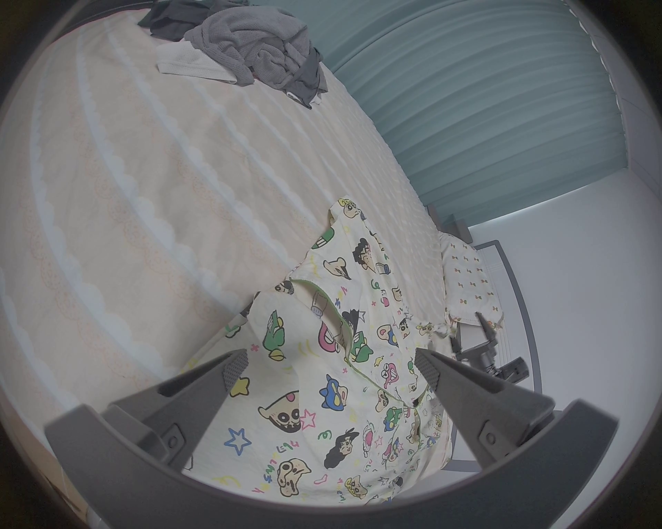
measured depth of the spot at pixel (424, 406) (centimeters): 37.4
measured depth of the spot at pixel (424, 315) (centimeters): 50.5
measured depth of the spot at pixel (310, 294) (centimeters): 20.7
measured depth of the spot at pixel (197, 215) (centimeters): 13.8
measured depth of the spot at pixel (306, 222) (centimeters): 24.0
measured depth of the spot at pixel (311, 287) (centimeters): 20.9
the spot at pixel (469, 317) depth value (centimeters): 77.2
